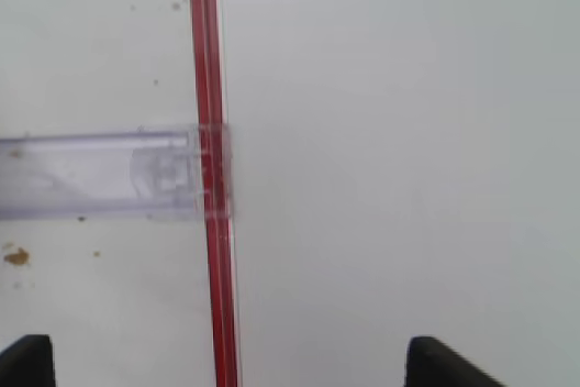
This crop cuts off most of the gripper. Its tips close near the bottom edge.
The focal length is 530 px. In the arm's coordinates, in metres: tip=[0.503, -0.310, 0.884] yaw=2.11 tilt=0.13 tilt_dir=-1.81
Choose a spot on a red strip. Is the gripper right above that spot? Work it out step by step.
Red strip: pixel (204, 18)
Where the gripper would land: (254, 228)
Offset right in the picture ≈ -0.021 m
Offset up in the picture ≈ 0.085 m
Picture right, in the arm's axes = (cos(yaw), sin(yaw)) = (cos(2.11), sin(2.11)) = (-0.513, 0.858)
Picture up, in the arm's axes = (-sin(yaw), cos(yaw)) = (-0.858, -0.513)
Move = offset right × picture right + offset up × picture up = -0.021 × (-0.513, 0.858) + 0.085 × (-0.858, -0.513) = (-0.062, -0.062) m
Goal = tip + move = (0.503, -0.310) + (-0.062, -0.062) = (0.441, -0.372) m
Distance to move = √((-0.062)² + (-0.062)²) = 0.088 m
Lined up (within 0.02 m)? 0.088 ≥ 0.02, so no
